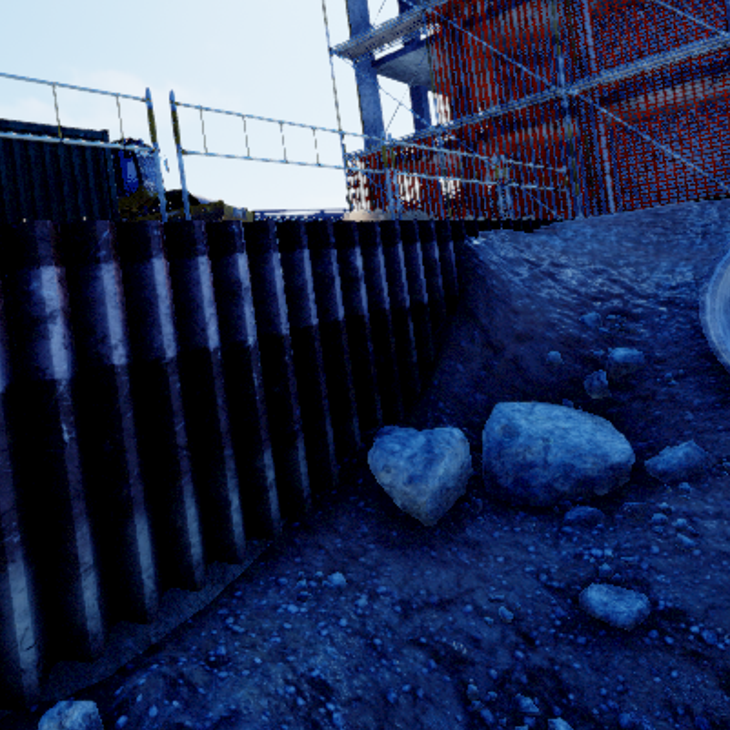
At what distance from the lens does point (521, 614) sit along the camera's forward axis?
5.24 metres

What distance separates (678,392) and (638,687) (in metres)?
3.97

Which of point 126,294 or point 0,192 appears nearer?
point 126,294

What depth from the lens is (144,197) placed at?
1429 centimetres

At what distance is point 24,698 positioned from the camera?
4.24 meters

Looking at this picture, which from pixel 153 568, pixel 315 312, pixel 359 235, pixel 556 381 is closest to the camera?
pixel 153 568

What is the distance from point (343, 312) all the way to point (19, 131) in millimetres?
6609

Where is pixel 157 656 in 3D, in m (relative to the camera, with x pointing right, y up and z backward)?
(-1.62, -2.19, -4.70)

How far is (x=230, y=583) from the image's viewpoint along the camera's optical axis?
5617 mm

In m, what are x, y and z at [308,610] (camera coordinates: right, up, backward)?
(-0.51, -2.04, -5.27)

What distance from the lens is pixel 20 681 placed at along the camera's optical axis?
422 cm

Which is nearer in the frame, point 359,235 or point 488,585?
point 488,585

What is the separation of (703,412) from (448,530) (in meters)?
3.33

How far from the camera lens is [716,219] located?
12.3 metres

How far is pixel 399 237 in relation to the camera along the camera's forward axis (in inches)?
321

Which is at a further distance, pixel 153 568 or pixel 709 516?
pixel 709 516

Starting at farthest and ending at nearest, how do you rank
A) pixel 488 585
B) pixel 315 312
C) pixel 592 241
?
pixel 592 241 > pixel 315 312 > pixel 488 585

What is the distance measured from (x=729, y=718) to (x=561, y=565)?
4.95 ft

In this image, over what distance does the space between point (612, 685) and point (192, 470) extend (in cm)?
363

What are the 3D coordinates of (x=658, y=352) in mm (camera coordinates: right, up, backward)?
(3864, 251, -8234)

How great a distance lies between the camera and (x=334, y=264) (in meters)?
6.98

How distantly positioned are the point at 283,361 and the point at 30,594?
3.07 m

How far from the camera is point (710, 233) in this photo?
11728 mm
